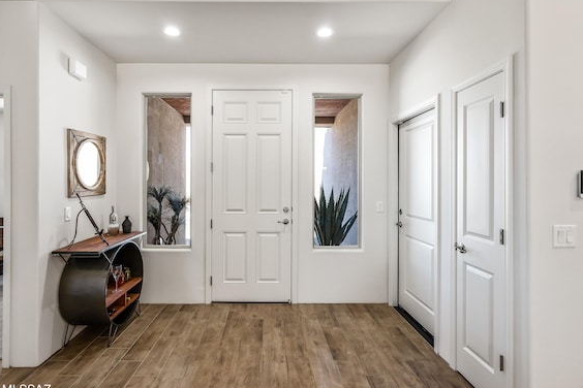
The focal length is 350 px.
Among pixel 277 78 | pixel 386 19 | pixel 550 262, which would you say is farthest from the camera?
pixel 277 78

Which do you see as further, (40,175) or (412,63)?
(412,63)

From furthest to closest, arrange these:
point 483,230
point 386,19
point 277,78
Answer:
1. point 277,78
2. point 386,19
3. point 483,230

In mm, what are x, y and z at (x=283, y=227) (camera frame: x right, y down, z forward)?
(-84, 361, 3818)

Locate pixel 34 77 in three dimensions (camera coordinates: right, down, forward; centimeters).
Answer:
(-184, -83, 252)

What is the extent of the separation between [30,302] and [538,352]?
3.18m

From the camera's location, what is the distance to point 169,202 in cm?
392

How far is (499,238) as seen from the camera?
2.02m

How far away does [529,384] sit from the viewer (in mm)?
1790

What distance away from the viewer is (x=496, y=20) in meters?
2.01

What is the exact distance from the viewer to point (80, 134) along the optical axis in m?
3.02

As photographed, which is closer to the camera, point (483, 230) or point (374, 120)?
point (483, 230)

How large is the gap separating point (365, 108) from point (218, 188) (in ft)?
5.94

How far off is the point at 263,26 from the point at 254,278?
2471 millimetres

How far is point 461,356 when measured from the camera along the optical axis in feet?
8.02

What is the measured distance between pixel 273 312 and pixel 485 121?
2571mm

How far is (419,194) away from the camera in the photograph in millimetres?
3249

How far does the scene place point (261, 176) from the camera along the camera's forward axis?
3.81m

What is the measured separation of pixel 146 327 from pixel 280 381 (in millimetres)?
1512

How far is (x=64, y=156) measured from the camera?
9.27 feet

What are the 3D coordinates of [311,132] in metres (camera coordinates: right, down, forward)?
(0.22, -0.67, 3.81)

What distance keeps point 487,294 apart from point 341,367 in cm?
110

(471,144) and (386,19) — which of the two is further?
(386,19)
